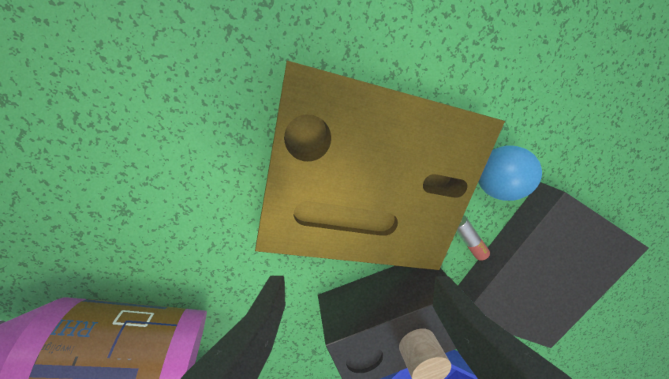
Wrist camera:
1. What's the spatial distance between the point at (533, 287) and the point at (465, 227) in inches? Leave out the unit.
4.1
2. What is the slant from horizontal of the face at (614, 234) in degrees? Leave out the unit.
0
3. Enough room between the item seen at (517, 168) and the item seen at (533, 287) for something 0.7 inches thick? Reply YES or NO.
YES
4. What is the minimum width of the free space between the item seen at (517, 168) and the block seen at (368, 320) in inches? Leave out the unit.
2.9
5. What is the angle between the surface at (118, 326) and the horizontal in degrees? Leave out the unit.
80
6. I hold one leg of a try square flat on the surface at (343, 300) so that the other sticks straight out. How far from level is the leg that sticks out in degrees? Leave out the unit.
0
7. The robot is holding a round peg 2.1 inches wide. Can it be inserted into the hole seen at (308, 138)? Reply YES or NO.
NO
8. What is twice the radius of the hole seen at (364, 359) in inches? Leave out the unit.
1.2
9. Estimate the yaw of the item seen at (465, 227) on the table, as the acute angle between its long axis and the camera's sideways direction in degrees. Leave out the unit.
51
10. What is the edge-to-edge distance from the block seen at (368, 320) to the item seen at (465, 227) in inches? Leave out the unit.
1.2
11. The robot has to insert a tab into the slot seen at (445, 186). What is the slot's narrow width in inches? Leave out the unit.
0.6
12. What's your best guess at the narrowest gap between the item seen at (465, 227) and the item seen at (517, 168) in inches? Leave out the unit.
1.1
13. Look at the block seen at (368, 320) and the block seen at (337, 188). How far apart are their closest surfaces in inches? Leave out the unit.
0.2
